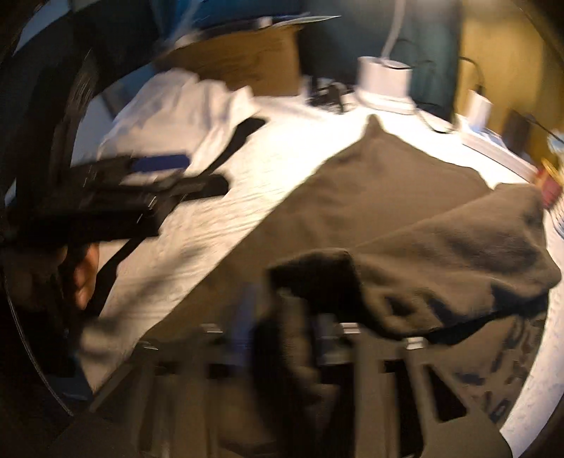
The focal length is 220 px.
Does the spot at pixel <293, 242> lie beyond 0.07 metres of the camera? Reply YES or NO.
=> YES.
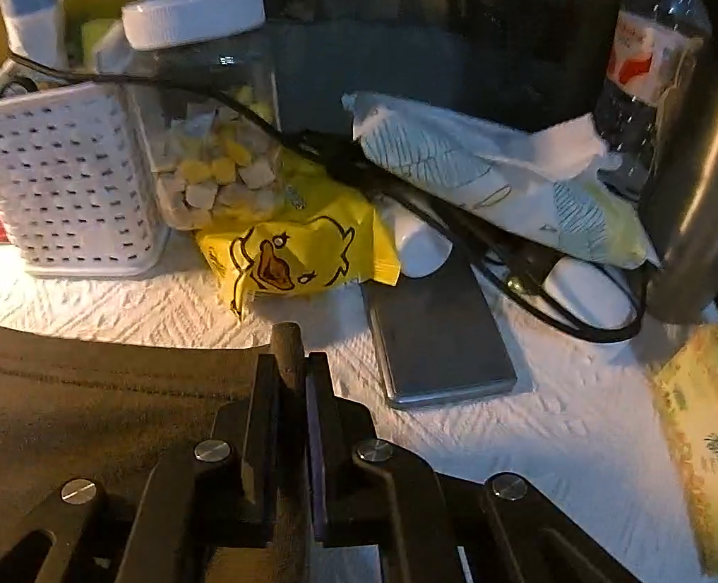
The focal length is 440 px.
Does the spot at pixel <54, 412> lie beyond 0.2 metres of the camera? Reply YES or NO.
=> NO.
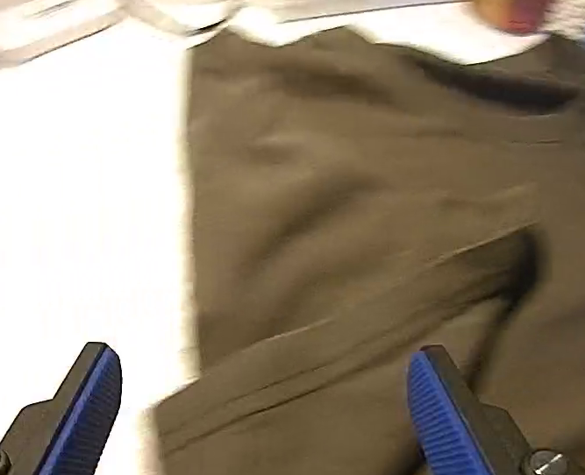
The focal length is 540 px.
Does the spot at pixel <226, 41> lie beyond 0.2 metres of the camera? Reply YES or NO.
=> YES.
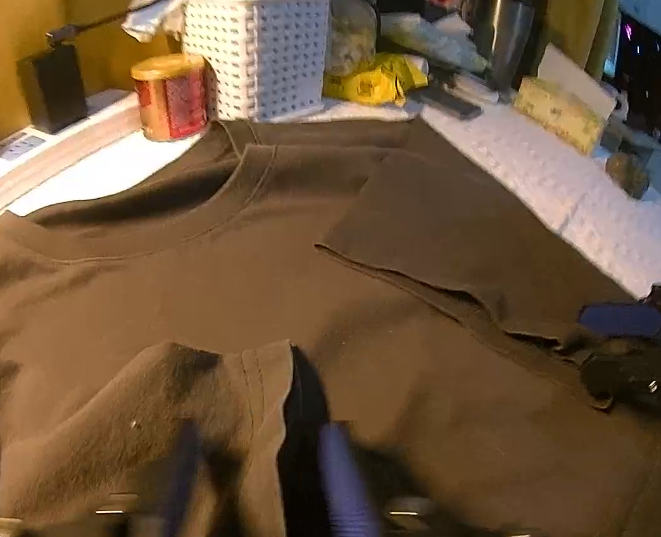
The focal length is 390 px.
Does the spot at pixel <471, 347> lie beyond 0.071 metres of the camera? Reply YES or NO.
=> YES.
